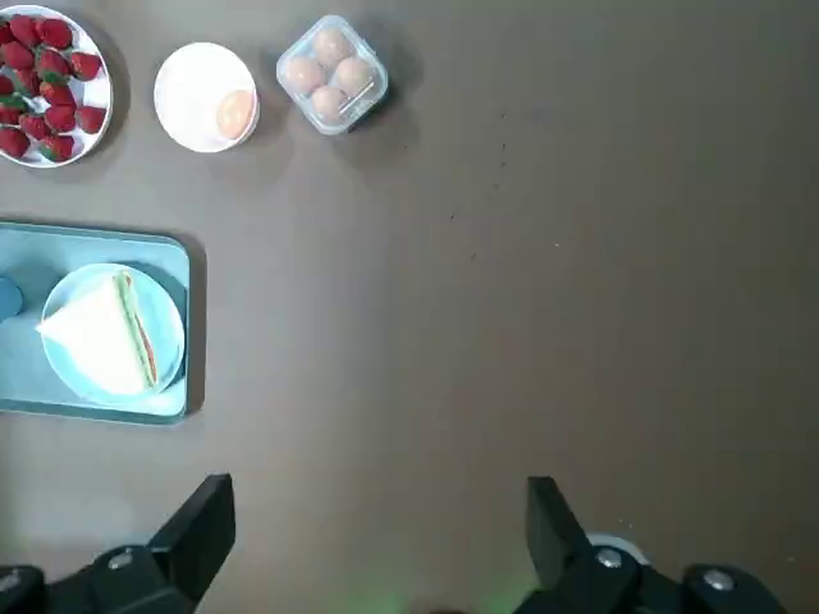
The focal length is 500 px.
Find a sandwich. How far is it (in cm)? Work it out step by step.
Pixel: (100, 331)
Edges: (80, 296), (142, 392)
Span in pixels = sqrt((142 - 80)**2 + (392 - 296)**2) = 114 px
Real span ~ 13.6 cm
Distance from the camera = focal length * real span / span in pixels = 500 * 13.6 / 114 = 59.6 cm
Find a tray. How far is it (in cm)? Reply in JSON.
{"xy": [39, 255], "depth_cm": 63.5}
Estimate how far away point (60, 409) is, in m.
0.66
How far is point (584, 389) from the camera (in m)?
0.64
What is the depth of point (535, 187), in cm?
60.0
